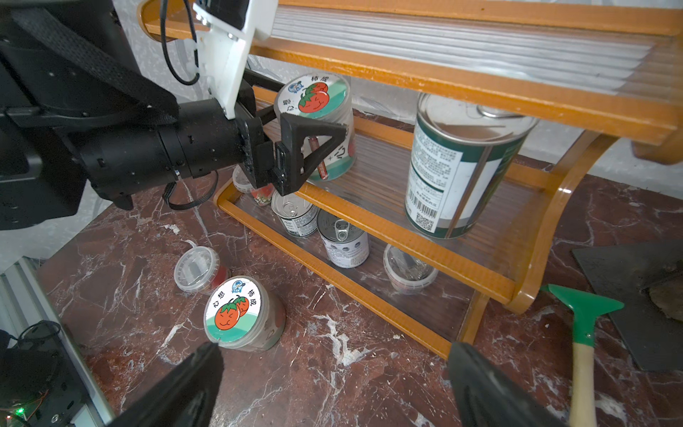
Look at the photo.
Is the tall tin at (468, 138) beyond where the jaws end up after a 20 centimeters advance along their pointing direction? (yes/no) -> no
Give me the in-plane correction for aiming the gripper at the wooden handle. Round it. -> Move 27 centimeters right and 21 centimeters down to align with the wooden handle.
Determine the lateral and vertical displacement of the end effector required to align it with the tall tin at (468, 138) in the gripper frame. Round it. -> 8 centimeters right and 6 centimeters up in the end effector's frame.
